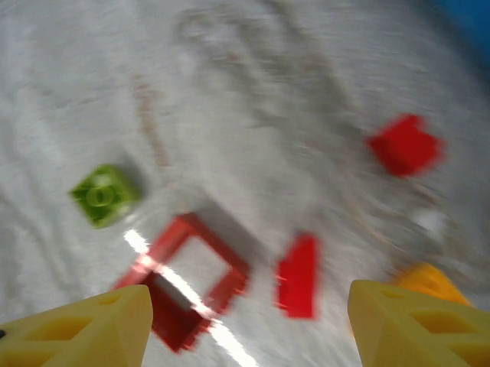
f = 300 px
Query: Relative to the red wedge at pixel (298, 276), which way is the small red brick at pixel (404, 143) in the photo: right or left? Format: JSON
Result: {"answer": "right"}
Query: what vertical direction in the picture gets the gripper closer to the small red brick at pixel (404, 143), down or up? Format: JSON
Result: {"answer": "up"}
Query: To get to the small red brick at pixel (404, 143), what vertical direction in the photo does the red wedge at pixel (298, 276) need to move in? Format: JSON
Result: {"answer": "up"}
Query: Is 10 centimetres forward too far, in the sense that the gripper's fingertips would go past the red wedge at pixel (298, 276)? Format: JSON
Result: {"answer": true}
